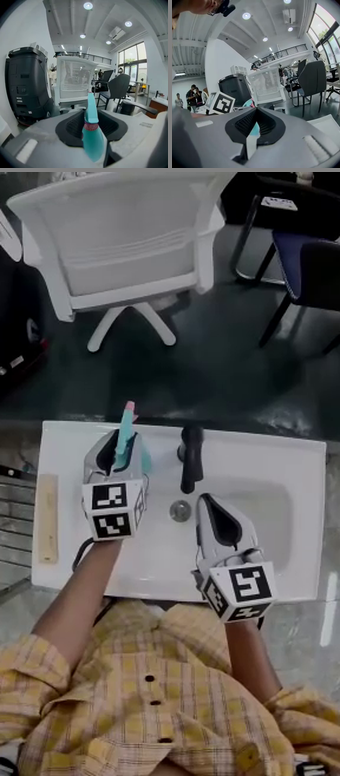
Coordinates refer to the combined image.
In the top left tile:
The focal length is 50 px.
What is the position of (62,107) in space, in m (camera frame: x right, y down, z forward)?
(-0.479, 0.503, 0.998)

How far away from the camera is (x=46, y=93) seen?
711mm

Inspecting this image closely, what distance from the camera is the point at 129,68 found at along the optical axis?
3202 mm

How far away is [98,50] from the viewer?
497.0cm

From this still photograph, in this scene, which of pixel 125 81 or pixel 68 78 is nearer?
pixel 68 78

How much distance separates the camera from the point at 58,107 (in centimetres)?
98.8

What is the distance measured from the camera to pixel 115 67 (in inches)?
175.96

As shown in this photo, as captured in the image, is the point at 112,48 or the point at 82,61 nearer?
the point at 82,61

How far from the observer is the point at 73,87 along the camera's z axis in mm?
584

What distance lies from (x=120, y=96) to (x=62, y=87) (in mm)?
880

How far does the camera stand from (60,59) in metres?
0.406

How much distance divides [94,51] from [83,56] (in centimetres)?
144.6

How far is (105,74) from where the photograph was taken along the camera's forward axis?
1.284 meters

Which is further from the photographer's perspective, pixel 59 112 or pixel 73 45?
pixel 73 45

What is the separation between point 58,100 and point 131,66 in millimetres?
5248

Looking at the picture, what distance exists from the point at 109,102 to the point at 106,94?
785 millimetres

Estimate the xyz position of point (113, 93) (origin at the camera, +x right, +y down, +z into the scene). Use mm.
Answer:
(433, 148, 641)
